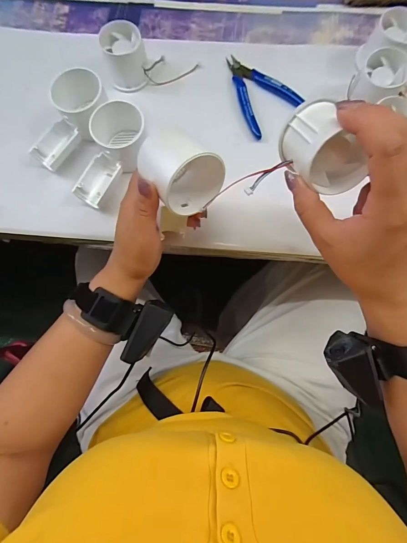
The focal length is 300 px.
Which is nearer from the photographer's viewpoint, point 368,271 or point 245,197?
point 368,271

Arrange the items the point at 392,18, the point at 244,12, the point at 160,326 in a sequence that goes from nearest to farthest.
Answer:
the point at 160,326
the point at 392,18
the point at 244,12

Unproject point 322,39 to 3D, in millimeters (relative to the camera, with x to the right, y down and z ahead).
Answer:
(160, -314, 406)

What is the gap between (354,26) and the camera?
0.41 meters

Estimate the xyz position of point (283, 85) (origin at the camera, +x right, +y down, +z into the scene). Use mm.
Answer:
(102, -235, 380)

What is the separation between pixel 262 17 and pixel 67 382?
0.53 m

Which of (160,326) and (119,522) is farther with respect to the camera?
(160,326)

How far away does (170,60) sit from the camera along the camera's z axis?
40.0 centimetres

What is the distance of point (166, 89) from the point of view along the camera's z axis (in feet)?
1.29

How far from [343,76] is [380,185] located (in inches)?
11.46

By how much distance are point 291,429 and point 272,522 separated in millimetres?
172

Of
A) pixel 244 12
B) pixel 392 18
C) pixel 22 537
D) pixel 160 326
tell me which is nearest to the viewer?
pixel 22 537

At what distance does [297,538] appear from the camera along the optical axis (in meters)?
0.18

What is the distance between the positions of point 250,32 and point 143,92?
175 millimetres

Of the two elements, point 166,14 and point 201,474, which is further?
point 166,14

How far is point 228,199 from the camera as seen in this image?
0.35 m

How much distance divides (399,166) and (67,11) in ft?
1.66

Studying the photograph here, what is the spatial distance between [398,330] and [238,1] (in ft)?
1.58

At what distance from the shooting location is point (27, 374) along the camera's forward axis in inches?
11.37

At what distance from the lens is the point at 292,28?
41.4cm

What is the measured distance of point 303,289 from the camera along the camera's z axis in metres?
0.48

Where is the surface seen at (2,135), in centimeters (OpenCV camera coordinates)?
(-25.7, -17.3, 38.4)

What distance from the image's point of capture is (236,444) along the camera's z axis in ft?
0.74
